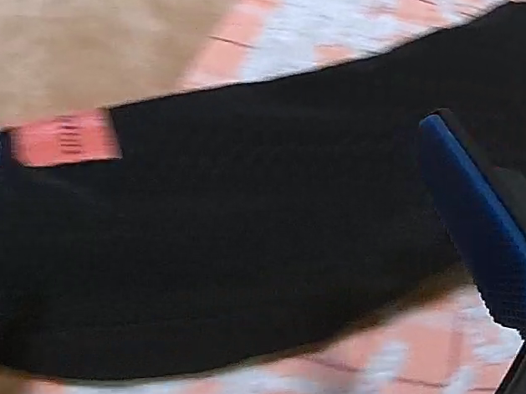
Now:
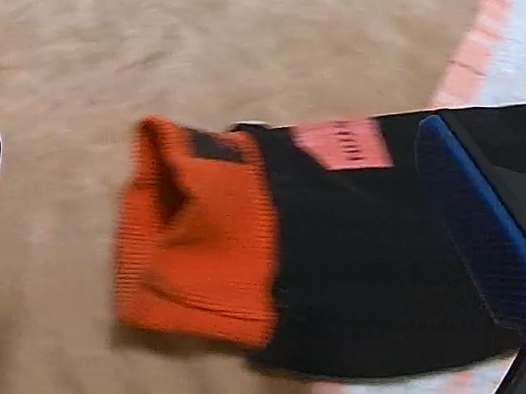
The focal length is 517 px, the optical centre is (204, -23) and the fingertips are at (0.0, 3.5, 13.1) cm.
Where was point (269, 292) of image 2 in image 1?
out of view
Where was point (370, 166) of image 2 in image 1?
[90, 159]
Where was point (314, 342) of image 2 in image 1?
[29, 339]
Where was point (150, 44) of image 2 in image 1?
out of view
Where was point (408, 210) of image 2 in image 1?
[125, 202]
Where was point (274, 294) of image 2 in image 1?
out of view
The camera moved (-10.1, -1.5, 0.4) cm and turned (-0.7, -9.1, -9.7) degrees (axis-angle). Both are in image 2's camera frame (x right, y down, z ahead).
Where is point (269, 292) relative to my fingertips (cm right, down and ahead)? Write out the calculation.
Same point in image 1: out of view, so can't triangulate
Depth ≈ 15.3 cm
Right of the camera ≈ 2.2 cm
Down from the camera ≈ 10.9 cm
From the fingertips = (right, down, depth) - fingertips = (2.2, 10.9, 15.3) - (0.0, 3.5, 13.1) = (2.2, 7.4, 2.2) cm
Between the fingers? no
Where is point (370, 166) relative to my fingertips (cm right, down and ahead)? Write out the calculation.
Same point in image 1: (90, 159)
Lens distortion: too large to triangulate
Depth ≈ 20.9 cm
Right of the camera ≈ 7.4 cm
Down from the camera ≈ 8.4 cm
From the fingertips = (right, down, depth) - fingertips = (7.4, 8.4, 20.9) - (0.0, 3.5, 13.1) = (7.4, 4.9, 7.8) cm
Between the fingers? no
